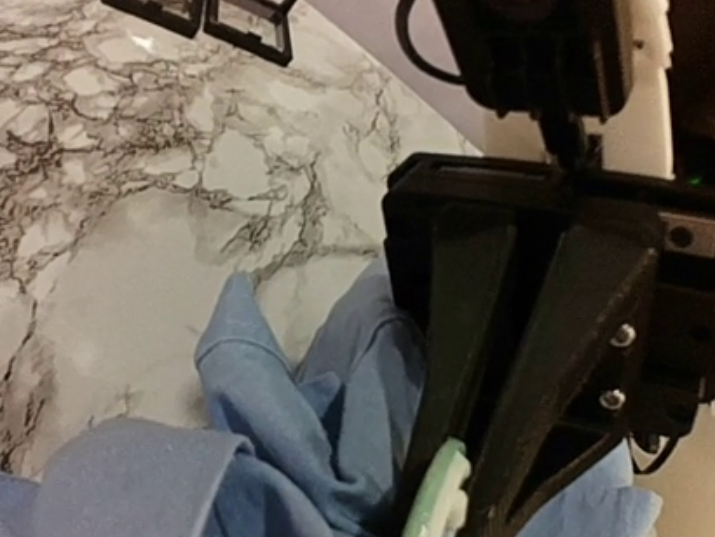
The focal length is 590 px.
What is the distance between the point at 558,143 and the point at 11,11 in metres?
0.308

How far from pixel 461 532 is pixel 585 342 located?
0.139 feet

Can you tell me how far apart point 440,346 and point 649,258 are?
0.048m

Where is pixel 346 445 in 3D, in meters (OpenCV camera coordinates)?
(-0.002, 0.035, 0.114)

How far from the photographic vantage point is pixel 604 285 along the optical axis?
0.367 feet

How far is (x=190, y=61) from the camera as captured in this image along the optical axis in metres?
0.354

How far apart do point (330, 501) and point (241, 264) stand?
0.195m

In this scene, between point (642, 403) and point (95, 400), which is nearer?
point (642, 403)

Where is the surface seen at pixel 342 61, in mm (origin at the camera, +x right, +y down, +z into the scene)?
(-13, -176, 485)

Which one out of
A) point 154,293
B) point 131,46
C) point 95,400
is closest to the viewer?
point 95,400

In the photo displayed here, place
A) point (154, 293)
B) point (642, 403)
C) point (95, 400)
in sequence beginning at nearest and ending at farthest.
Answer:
1. point (642, 403)
2. point (95, 400)
3. point (154, 293)

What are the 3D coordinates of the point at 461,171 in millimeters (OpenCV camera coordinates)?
(26, -25, 149)

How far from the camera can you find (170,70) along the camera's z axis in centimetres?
33.6

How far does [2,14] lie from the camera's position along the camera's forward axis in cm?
27.5

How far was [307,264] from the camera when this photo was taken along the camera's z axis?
1.032ft

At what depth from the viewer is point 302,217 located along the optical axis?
1.098ft

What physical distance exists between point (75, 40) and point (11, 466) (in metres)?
0.242

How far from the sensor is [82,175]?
0.253m

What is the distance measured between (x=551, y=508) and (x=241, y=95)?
0.991ft

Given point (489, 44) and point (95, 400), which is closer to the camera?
point (489, 44)

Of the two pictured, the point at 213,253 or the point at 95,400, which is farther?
the point at 213,253

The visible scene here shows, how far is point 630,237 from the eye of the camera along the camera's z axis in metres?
0.116

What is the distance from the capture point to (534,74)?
0.112 meters
